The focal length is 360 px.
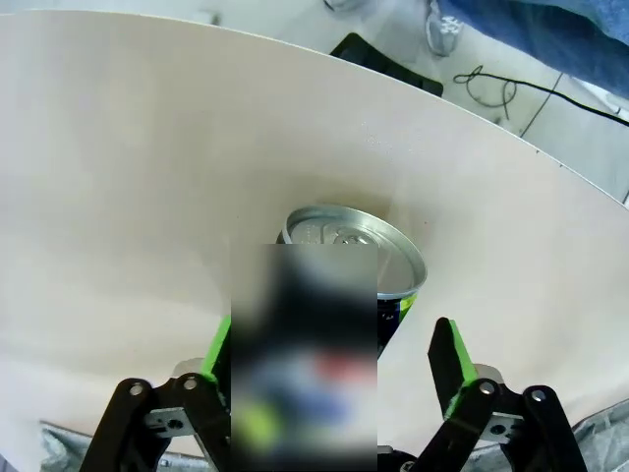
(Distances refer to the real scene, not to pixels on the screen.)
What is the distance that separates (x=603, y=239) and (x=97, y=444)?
0.26 meters

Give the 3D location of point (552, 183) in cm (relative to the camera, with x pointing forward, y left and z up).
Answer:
(14.2, -11.4, 2.8)

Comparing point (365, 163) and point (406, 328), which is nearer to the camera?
point (365, 163)

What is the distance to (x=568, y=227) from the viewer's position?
0.16 metres

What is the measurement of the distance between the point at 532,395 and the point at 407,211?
0.09 metres

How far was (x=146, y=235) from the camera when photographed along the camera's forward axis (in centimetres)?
13.5

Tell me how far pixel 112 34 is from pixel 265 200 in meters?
0.08

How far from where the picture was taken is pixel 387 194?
137 millimetres

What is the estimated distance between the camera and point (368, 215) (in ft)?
0.41

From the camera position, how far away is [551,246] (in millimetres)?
165

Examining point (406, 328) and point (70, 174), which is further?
point (406, 328)

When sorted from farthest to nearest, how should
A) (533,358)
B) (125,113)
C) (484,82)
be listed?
1. (484,82)
2. (533,358)
3. (125,113)

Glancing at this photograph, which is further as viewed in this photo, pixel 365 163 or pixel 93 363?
pixel 93 363

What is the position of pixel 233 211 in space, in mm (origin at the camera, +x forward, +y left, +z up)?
(134, 31, 11)

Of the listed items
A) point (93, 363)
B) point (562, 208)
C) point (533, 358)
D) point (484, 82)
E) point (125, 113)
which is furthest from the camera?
point (484, 82)

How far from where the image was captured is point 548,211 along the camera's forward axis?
15.2cm

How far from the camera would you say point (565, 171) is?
5.48 inches

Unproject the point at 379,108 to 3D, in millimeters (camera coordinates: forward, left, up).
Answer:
(118, -23, 46)

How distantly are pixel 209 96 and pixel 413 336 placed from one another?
15.8 centimetres

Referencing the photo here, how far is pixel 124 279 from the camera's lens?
0.15 m

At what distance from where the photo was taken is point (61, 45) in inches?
3.47

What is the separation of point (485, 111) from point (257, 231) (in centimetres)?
114.8

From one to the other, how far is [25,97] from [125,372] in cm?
16.0
